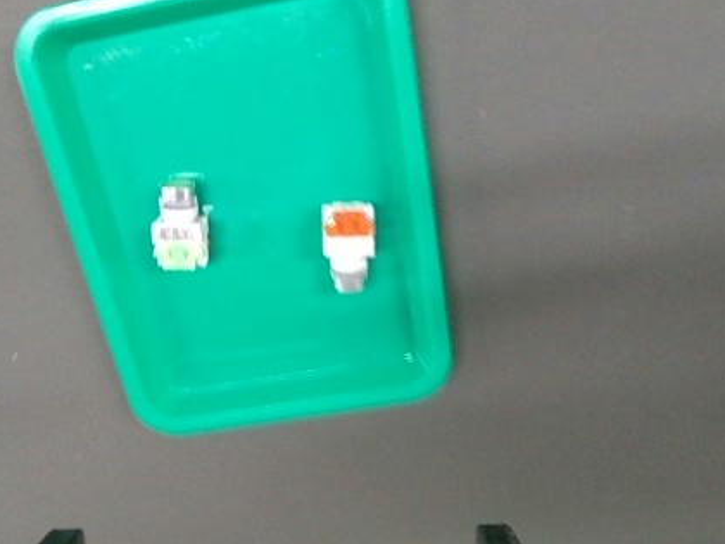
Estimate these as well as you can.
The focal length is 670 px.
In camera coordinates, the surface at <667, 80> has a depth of 19 in.
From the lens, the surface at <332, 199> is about 20 in away.
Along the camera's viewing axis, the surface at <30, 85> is 18 in out.
